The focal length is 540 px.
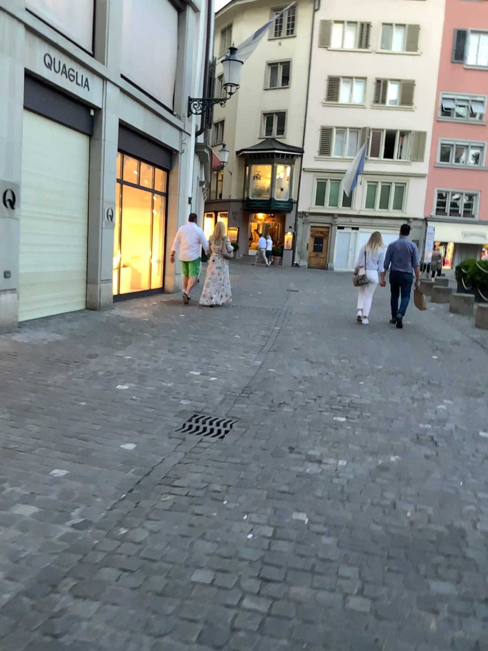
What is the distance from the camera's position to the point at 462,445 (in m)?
3.79

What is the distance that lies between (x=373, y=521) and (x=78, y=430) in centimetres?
203

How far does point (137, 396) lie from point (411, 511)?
247 cm

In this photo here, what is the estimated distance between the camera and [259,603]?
198 cm

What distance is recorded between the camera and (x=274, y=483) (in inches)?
119

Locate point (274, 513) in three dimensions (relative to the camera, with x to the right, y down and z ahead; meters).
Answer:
(0.15, 0.96, 2.66)

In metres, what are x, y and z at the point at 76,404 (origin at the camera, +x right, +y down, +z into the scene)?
(-1.27, 0.66, 4.14)

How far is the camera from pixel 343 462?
334cm

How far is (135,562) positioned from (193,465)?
40.3 inches

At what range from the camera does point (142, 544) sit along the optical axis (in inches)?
92.1

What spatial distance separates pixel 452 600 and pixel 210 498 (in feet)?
4.00

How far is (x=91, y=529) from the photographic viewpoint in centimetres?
244

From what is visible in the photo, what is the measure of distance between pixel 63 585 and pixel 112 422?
1839mm

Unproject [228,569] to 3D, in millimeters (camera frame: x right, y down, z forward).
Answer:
(-57, 1009, 2178)

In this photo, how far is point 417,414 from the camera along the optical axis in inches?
175

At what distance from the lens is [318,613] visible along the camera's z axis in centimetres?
194

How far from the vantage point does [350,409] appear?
4.47 m
